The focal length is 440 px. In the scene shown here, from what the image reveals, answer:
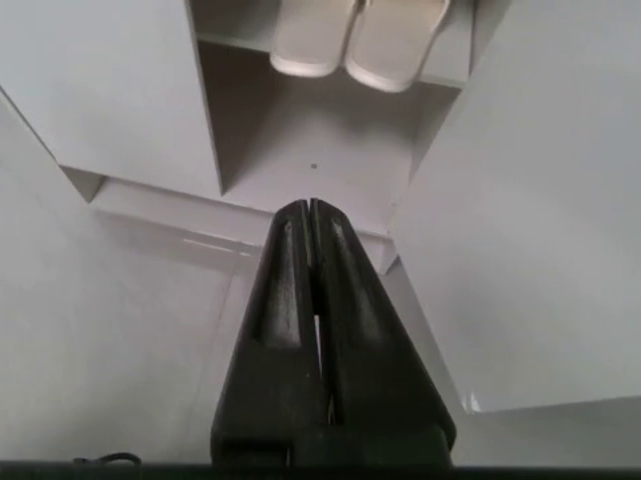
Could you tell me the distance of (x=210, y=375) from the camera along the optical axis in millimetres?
737

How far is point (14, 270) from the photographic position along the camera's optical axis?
805 millimetres

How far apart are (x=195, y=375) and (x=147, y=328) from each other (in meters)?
0.125

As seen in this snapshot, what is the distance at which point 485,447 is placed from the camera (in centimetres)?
70.9

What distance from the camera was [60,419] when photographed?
700mm

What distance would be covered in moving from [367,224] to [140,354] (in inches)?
17.98

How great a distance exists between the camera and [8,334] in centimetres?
74.6

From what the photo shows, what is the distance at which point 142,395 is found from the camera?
28.39 inches

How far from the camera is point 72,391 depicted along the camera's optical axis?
2.355 ft

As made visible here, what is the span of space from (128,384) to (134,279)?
19.2cm

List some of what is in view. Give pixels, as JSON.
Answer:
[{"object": "white slippers", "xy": [361, 27]}]

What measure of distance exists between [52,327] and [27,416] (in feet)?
0.508

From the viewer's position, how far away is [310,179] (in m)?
0.739

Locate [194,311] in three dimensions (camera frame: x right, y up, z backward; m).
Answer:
(-0.233, -0.131, -0.781)

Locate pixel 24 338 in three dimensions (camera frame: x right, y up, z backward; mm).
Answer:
(-543, -181, -746)
